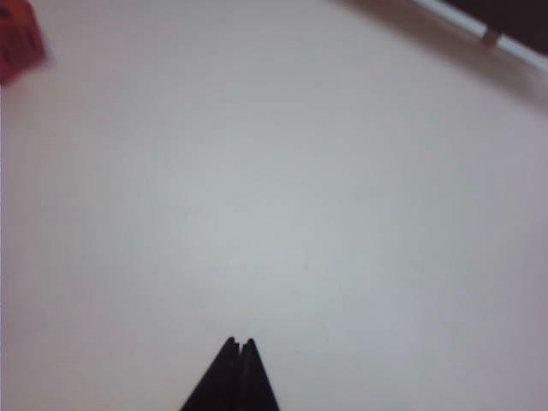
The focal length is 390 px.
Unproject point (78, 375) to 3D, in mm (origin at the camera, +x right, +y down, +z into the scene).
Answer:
(-116, 99, 226)

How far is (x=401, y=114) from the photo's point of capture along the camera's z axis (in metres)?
0.433

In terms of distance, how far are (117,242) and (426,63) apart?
432mm

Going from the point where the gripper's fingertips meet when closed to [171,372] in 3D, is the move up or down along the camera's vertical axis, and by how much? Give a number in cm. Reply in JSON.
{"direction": "down", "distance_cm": 6.6}

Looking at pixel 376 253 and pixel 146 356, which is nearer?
pixel 146 356

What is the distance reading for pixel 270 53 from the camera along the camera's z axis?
43.4 centimetres

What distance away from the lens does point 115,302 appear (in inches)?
9.95

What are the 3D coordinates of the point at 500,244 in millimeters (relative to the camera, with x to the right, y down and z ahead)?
(205, 37, 362)

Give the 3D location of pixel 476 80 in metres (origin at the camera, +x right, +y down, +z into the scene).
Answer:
(0.258, -0.162, 0.510)

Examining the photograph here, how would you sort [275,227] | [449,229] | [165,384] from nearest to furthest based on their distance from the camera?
[165,384]
[275,227]
[449,229]

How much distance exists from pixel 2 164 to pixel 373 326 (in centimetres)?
29.6

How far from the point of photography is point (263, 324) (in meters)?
0.268

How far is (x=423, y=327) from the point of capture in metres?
0.296

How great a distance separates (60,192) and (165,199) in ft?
0.241

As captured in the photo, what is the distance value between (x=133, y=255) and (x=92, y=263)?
0.084 ft

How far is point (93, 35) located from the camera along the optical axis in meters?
0.381

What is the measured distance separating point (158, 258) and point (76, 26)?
0.263m

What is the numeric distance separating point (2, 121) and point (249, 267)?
225 millimetres

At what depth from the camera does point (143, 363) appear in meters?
0.238

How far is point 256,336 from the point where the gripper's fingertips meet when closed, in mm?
175

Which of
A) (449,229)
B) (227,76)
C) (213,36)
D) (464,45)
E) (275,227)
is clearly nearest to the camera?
(275,227)

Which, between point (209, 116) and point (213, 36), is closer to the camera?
point (209, 116)

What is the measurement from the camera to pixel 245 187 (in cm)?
32.8

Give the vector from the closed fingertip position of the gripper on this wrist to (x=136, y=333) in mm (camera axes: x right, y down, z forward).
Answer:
(-81, 44, 150)

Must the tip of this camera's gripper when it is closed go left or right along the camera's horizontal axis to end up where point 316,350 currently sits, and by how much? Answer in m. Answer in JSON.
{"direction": "right", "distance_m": 0.035}

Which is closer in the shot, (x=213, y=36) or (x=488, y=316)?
(x=488, y=316)

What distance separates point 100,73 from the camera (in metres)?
0.357
